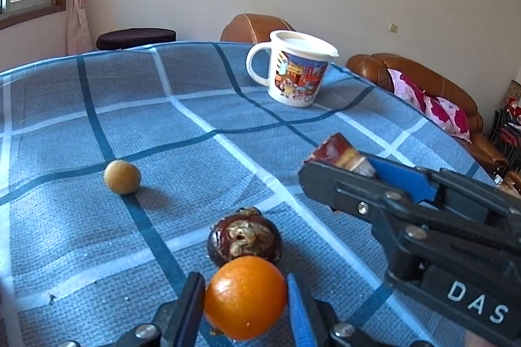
- Planning a pinch grasp: is the orange at (246, 294) narrower than the 8.2 cm finger gap?
A: No
B: Yes
- B
